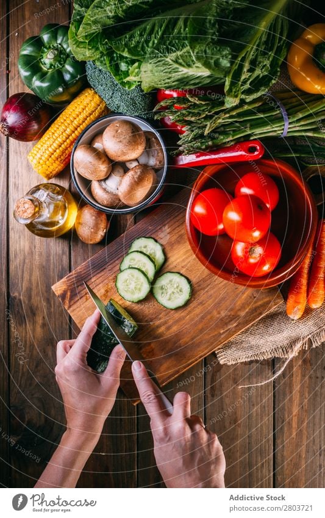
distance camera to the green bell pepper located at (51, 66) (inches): 33
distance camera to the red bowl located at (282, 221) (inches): 33
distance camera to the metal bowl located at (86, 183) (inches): 33
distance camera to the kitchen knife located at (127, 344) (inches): 32
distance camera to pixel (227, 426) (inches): 35
